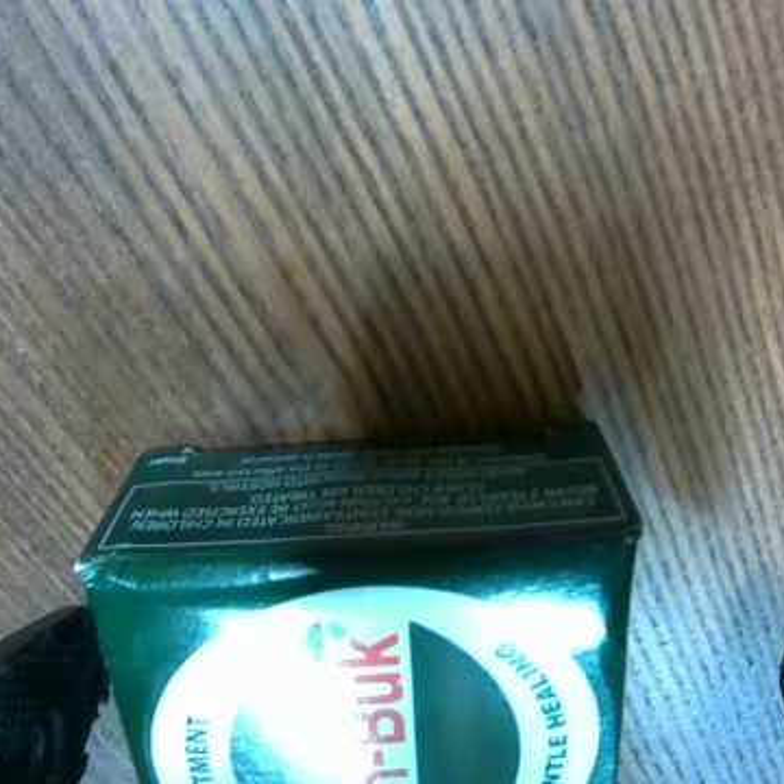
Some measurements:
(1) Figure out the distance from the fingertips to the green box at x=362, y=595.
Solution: 0.9 inches
